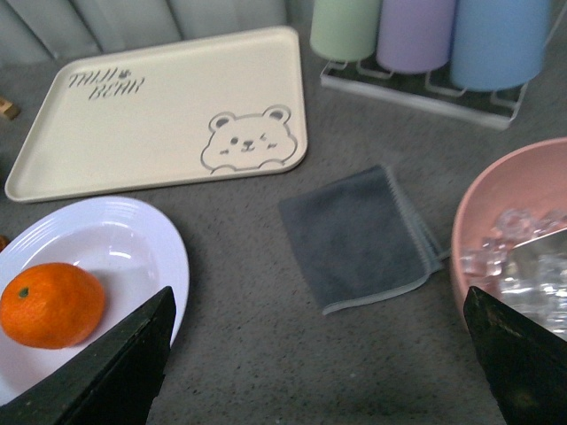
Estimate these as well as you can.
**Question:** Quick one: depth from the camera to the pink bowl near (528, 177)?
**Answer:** 26.7 cm

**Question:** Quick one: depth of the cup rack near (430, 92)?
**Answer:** 41.6 cm

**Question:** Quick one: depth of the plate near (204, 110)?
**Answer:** 46.8 cm

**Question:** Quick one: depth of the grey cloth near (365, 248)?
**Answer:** 32.6 cm

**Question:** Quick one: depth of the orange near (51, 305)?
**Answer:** 28.2 cm

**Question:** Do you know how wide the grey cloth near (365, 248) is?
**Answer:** 12.2 cm

